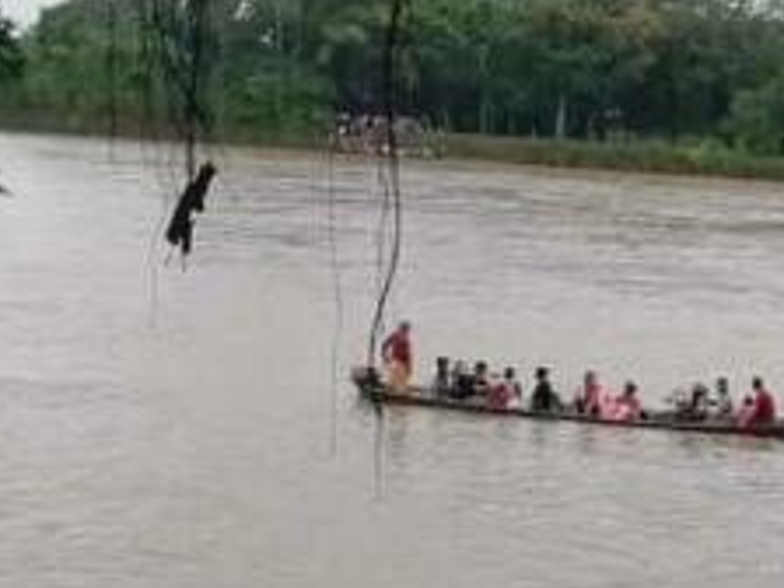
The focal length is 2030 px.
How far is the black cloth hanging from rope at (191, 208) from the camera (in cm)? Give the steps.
Endpoints: (211, 160), (180, 255)
Real size ≈ 11.9 cm
Size in pixels = √((211 − 180)² + (255 − 160)²) = 100 px
Depth = focal length × real size / size in pixels = 2030 × 11.9 / 100 = 241.6 cm
